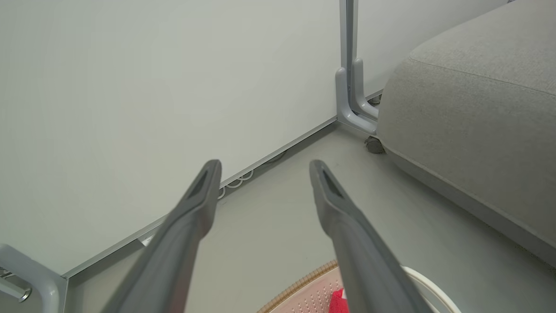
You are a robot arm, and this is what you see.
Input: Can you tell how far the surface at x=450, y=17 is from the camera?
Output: Around 91.1cm
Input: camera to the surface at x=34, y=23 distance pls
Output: Around 32.3cm
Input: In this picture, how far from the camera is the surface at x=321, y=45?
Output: Around 64.0cm
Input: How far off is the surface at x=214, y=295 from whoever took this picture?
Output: Around 52.4cm
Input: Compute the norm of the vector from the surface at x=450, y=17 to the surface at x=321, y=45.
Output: Around 68.6cm
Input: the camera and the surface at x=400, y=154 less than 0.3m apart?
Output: No
